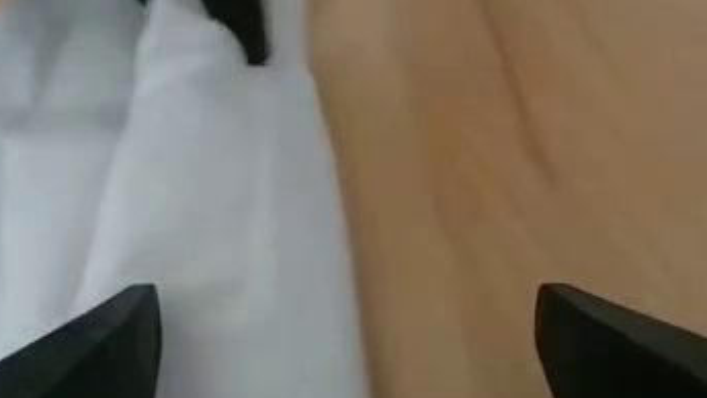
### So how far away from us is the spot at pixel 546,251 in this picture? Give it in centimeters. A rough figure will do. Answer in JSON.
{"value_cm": 14}

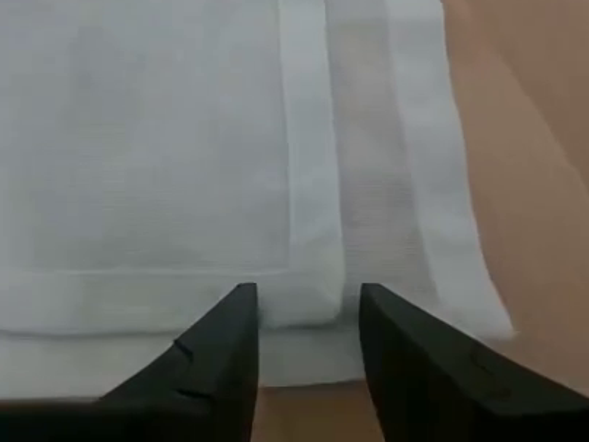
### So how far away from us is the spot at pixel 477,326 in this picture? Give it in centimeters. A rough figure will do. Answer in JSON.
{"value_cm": 11}

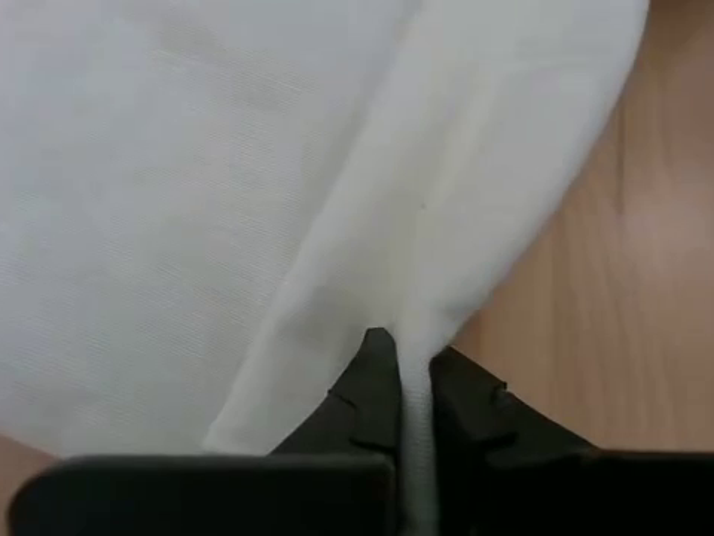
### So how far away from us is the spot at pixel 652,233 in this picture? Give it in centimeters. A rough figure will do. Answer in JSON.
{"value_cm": 17}

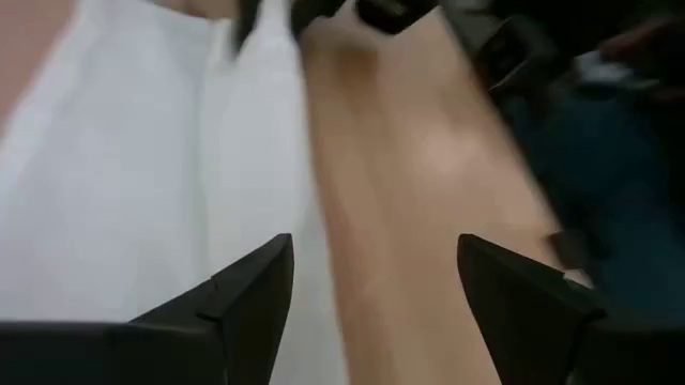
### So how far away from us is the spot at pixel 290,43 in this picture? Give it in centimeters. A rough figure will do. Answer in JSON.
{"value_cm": 23}

